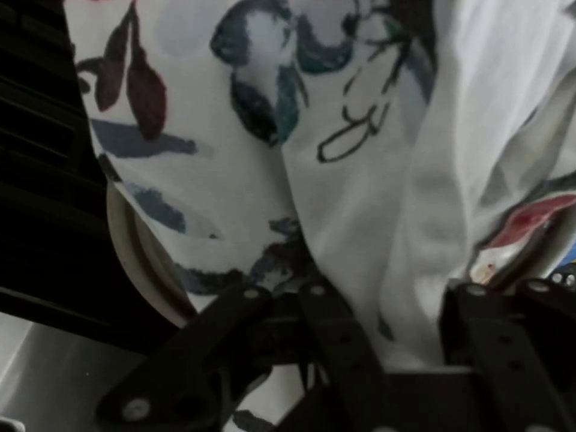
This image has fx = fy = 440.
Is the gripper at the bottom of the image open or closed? The gripper appears to be partly open, with a gap between its two dark fingers.
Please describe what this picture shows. The picture shows a close view of white fabric printed with dark blue, grey and dark red leaf-like shapes, draped over a round, pale-rimmed object, with black gripper parts at the bottom and a dark slatted surface at the left.
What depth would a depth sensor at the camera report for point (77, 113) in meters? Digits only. 0.296
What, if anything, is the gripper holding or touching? The gripper appears to be touching a piece of white fabric with a printed leaf-like pattern.
